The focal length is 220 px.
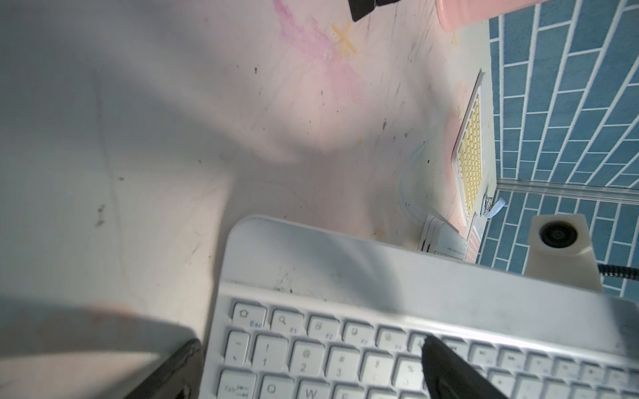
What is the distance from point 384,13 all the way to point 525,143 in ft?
2.36

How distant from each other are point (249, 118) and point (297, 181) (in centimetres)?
3.7

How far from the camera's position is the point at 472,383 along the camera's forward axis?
0.07 meters

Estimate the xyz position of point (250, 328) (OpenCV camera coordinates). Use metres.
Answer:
(-0.027, 0.047, 0.097)

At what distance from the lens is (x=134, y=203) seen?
71 mm

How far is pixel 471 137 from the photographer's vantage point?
36.0 centimetres

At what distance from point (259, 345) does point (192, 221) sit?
0.06m

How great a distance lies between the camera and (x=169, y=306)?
84mm

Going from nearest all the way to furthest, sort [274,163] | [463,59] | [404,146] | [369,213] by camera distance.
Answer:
[274,163]
[369,213]
[404,146]
[463,59]

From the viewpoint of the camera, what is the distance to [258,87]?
0.09m

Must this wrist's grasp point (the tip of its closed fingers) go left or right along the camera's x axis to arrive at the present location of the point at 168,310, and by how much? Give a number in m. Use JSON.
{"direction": "left", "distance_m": 0.054}

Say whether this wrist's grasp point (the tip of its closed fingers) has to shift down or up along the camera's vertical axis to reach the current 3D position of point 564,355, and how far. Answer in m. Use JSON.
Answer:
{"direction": "down", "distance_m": 0.023}

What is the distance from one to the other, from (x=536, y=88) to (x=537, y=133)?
0.564 ft

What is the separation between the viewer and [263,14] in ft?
0.29

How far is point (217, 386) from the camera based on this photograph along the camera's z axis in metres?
0.10

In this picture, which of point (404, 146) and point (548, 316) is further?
point (404, 146)

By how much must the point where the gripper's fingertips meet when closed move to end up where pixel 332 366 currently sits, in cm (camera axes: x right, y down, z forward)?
(0.9, 1.8, 1.0)

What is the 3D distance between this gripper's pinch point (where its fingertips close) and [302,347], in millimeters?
11

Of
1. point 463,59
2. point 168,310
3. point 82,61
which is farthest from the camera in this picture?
point 463,59

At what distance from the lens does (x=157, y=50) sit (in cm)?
6.8

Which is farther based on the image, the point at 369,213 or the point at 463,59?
the point at 463,59

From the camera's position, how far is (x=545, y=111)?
1.601 ft

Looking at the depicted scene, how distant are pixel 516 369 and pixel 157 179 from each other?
191 mm

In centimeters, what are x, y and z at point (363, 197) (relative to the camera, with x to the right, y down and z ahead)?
(3.8, -1.1, 16.7)

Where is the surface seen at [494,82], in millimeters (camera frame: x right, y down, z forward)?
(368, -248, 453)

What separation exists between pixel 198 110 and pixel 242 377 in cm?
10.4
